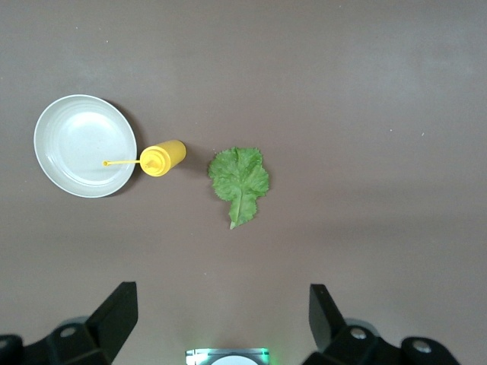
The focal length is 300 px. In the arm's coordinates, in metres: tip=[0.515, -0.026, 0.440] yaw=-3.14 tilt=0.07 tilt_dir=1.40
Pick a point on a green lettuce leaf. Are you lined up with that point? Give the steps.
Green lettuce leaf: pixel (240, 176)
Going straight down, the gripper lands at: (240, 173)
Offset right in the image ≈ 0.000 m
Offset up in the image ≈ -0.006 m
Image right, in the arm's axes = (cos(yaw), sin(yaw)) = (cos(-3.14), sin(-3.14)) = (-1.000, -0.002)
Image up, in the arm's axes = (-sin(yaw), cos(yaw)) = (0.002, -1.000)
Move = offset right × image right + offset up × image up = 0.000 × (-1.000, -0.002) + (-0.006) × (0.002, -1.000) = (0.000, 0.006) m
Target = tip + move = (0.515, -0.026) + (0.000, 0.006) = (0.515, -0.020) m
Distance to move = √(0.000² + 0.006²) = 0.006 m
Lined up (within 0.02 m)? 0.006 < 0.02, so yes
